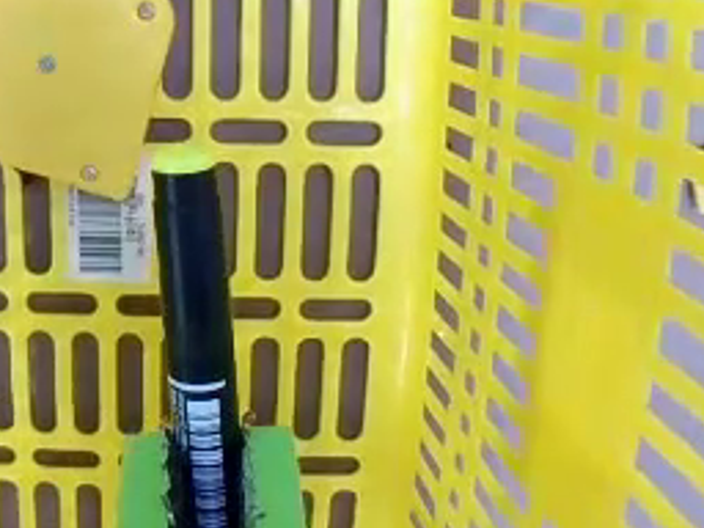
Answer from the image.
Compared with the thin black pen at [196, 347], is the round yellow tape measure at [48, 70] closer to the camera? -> no
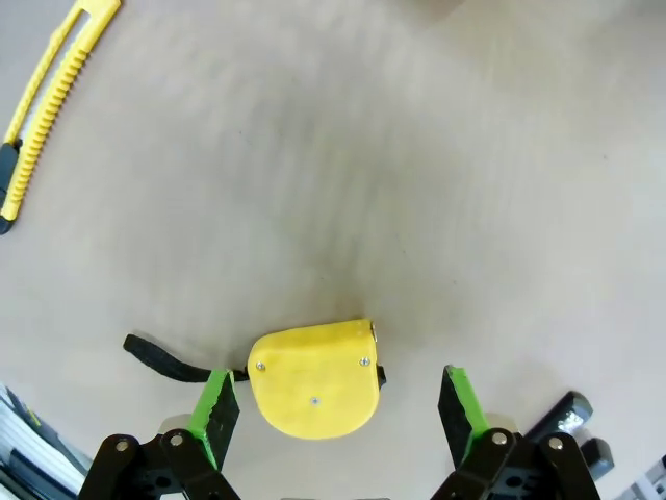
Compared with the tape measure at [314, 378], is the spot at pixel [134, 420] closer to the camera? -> no
